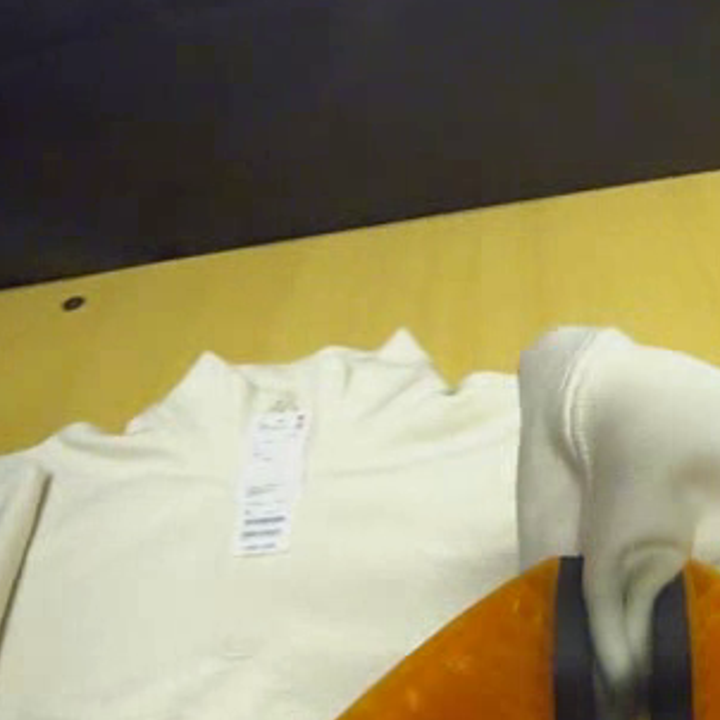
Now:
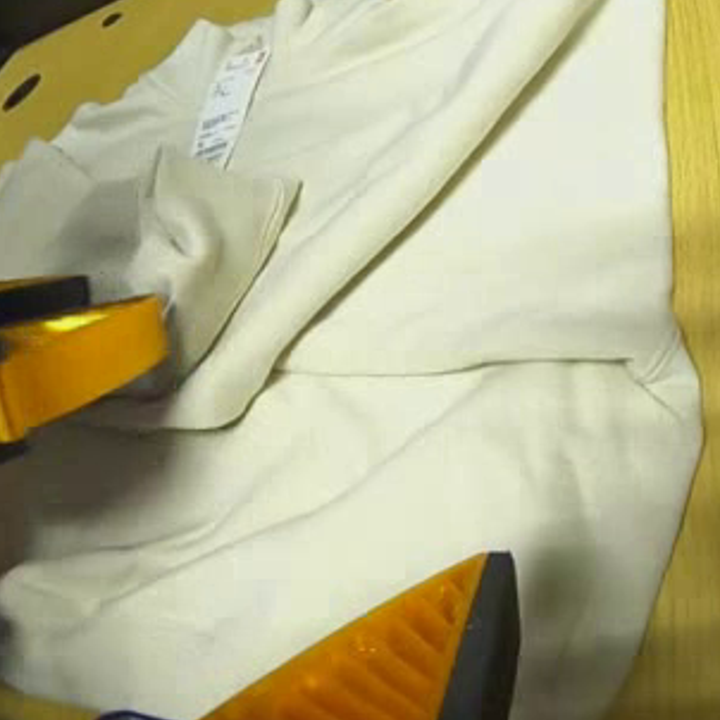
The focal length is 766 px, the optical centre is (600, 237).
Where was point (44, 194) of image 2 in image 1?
[43, 517]
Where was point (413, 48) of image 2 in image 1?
[486, 445]
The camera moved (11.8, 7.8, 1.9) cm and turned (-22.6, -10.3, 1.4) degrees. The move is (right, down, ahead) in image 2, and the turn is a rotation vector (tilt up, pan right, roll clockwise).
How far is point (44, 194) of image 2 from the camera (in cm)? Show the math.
In image 1: (43, 517)
Lens distortion: too large to triangulate
Depth ≈ 41.5 cm
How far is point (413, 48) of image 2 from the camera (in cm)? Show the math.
In image 1: (486, 445)
Lens distortion: too large to triangulate
Depth ≈ 40.5 cm
